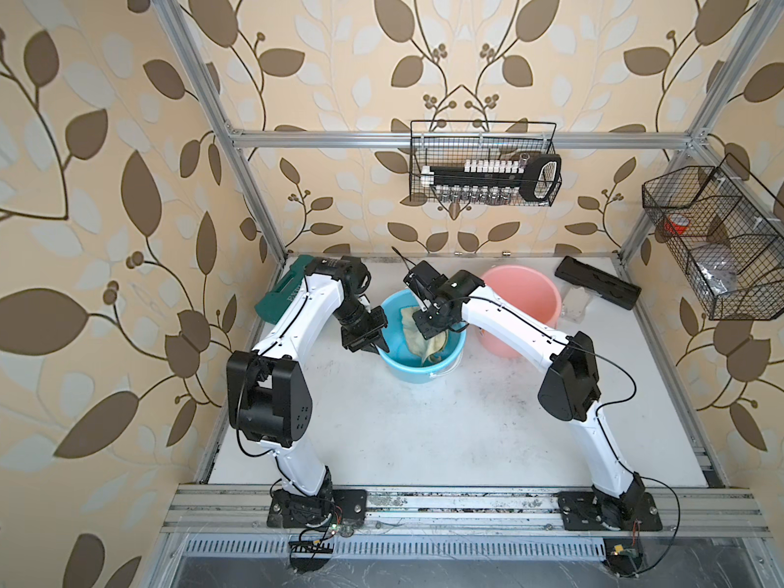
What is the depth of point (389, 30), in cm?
77.2
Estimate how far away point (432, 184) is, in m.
0.87
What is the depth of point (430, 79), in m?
0.84
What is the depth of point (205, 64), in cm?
81.7
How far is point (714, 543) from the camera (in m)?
0.76
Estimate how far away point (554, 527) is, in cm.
73.4
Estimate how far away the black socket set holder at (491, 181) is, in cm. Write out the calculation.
Endpoints: (491, 159), (491, 203)
True size ≈ 10.7 cm
Size in pixels = 203 − 159 = 44 px
Focal length ≈ 360 px
Distance = focal length × true size / size in pixels = 360 × 10.7 / 44 = 87.5 cm
